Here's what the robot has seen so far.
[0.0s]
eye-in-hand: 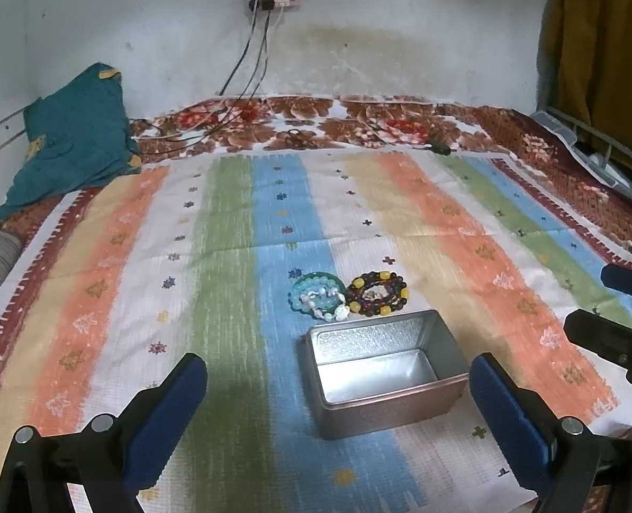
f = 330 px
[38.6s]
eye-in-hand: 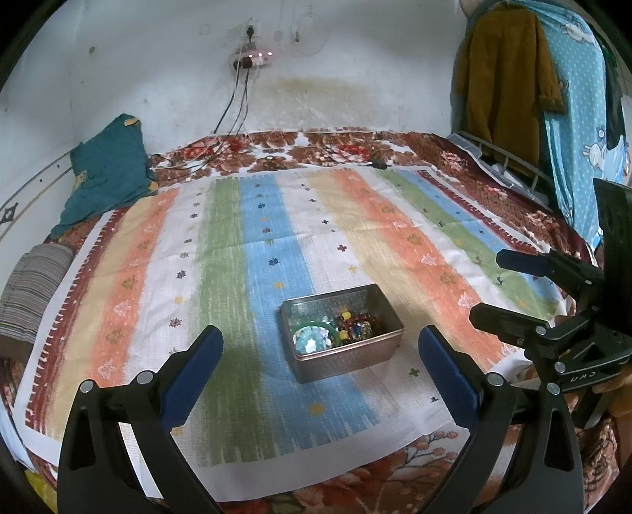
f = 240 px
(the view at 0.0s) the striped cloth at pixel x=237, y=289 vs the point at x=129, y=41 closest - The striped cloth at pixel x=237, y=289.
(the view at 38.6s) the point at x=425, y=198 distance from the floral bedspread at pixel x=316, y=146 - 52.0 centimeters.
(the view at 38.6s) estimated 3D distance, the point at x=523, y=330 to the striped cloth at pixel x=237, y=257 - 47.2 centimeters.
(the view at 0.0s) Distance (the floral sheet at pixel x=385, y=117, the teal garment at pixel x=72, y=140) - 99.7 centimeters.
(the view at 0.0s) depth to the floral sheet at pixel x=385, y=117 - 100.2 centimeters.
